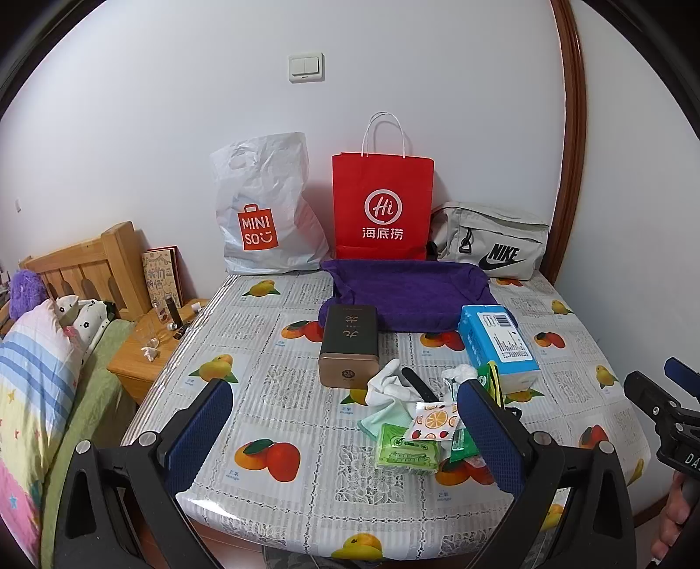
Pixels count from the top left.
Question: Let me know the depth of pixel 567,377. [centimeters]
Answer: 35.8

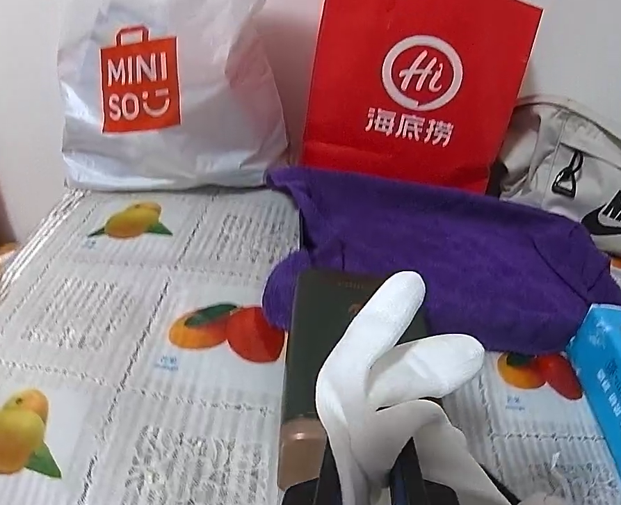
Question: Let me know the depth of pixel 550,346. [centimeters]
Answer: 30.7

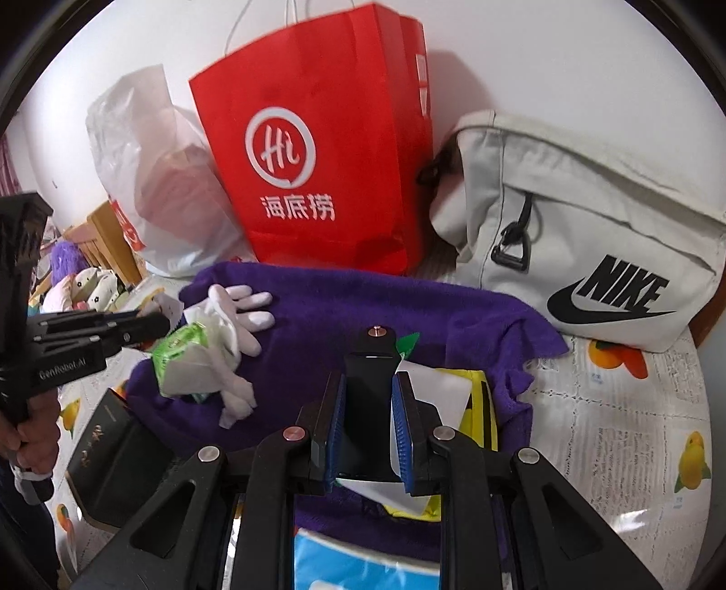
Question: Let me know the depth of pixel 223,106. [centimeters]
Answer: 20.0

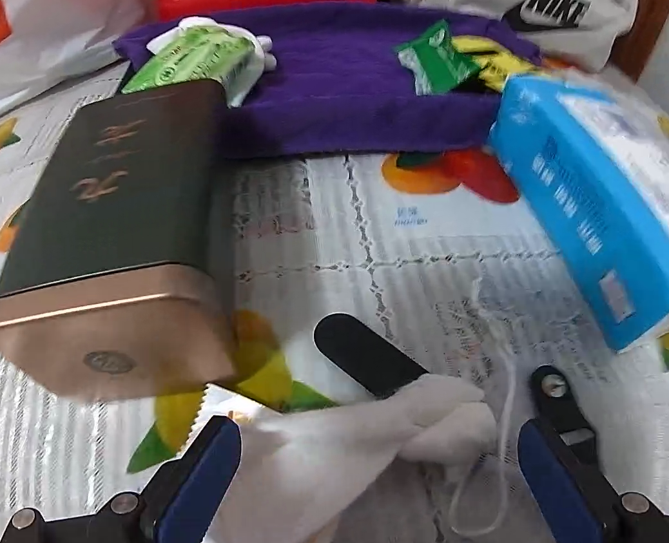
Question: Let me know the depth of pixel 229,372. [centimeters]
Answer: 13.2

